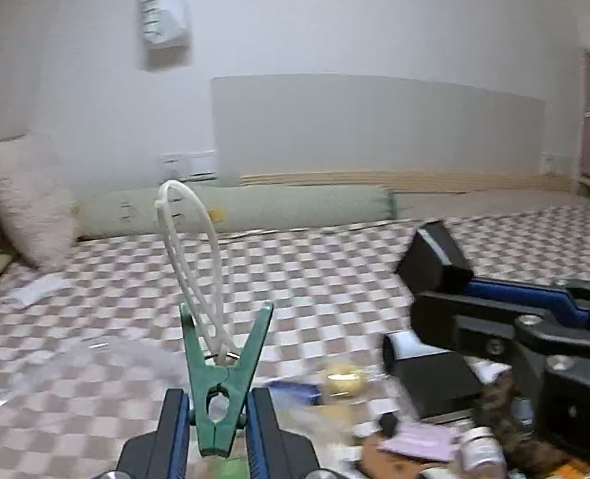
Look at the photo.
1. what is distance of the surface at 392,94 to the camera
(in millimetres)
Around 1191 millimeters
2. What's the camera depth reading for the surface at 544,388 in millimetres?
Around 73 millimeters
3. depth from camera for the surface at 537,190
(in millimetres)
Around 1369 millimeters
